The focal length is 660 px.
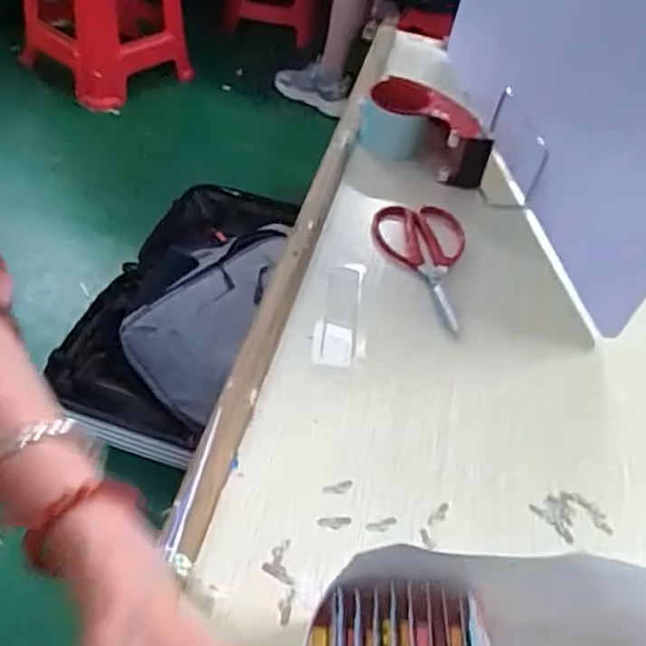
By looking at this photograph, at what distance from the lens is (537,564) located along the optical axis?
1.201 ft

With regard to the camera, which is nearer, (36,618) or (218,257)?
(36,618)

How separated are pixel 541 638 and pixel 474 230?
17.12 inches

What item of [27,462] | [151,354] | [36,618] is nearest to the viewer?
[27,462]

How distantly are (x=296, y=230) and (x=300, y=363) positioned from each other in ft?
0.513

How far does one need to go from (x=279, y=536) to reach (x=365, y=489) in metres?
0.075

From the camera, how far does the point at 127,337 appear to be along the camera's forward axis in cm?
125.2

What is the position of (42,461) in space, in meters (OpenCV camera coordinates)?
(-0.134, 0.066, 0.315)

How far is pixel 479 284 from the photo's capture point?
2.234 ft

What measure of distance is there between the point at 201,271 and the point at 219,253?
67 mm

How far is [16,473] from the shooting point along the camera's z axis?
31.1 cm

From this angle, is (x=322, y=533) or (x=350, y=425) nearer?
(x=322, y=533)

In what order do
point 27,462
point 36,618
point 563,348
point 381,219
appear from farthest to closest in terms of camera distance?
point 381,219, point 563,348, point 36,618, point 27,462

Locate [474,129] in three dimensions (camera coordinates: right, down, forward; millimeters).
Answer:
(168, -214, 733)

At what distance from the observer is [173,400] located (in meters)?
1.196

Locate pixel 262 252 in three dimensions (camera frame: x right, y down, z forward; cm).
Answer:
(-11.3, -13.2, 124.1)

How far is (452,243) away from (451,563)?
0.394 metres

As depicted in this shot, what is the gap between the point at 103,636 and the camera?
25.4cm

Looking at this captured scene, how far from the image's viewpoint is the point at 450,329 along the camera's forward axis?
0.621 m

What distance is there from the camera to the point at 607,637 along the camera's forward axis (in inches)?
16.08

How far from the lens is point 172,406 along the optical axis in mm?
1193

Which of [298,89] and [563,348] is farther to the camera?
[298,89]

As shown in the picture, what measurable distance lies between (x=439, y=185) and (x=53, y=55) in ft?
5.815
